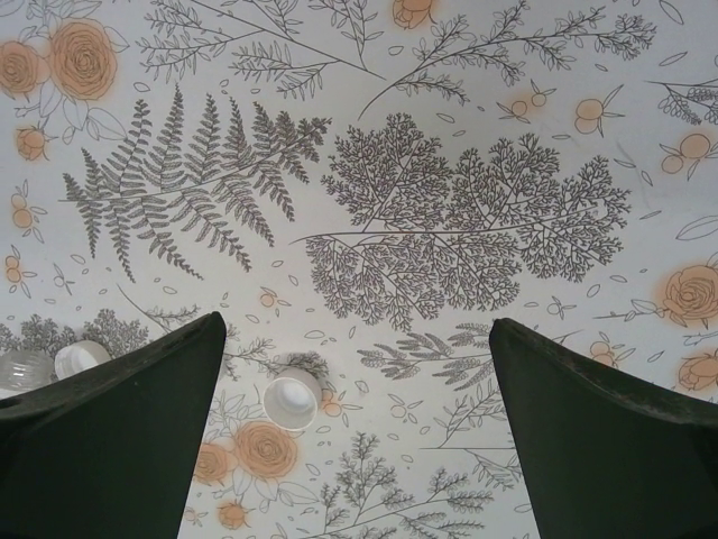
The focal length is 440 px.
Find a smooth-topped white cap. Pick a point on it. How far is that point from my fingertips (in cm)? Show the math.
Where the fingertips would meet: at (356, 324), depth ≈ 14.9 cm
Smooth-topped white cap: at (81, 356), depth ≈ 26.2 cm
Forward = object depth − fingertip depth = 26.2 − 14.9 = 11.3 cm
Right of the fingertips ≈ -16.6 cm
Down from the fingertips ≈ 3.4 cm
Total distance = √(forward² + right² + down²) = √(11.3² + (-16.6)² + 3.4²) = 20.4 cm
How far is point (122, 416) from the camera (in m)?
0.087
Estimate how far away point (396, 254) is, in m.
0.224
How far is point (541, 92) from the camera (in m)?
0.198
